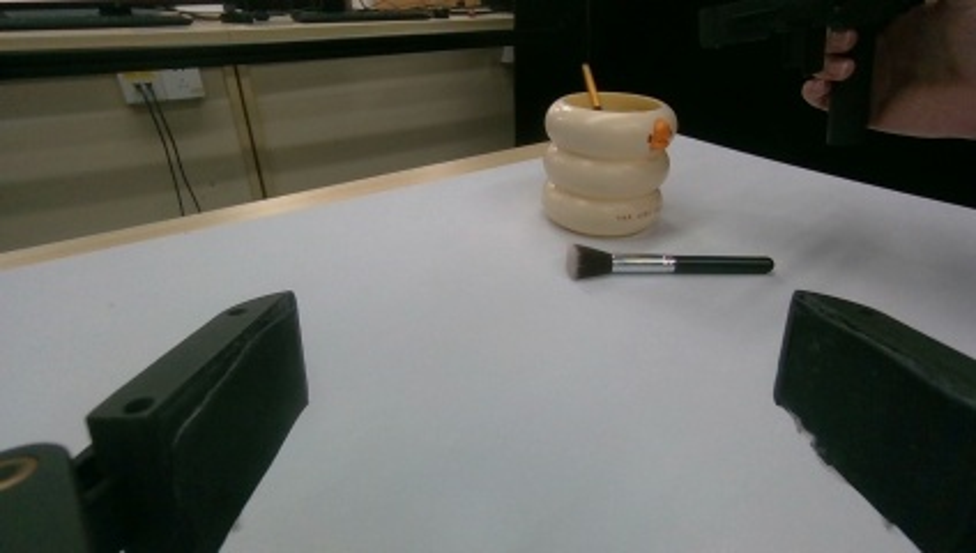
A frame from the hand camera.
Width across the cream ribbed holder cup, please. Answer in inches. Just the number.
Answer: 3.8
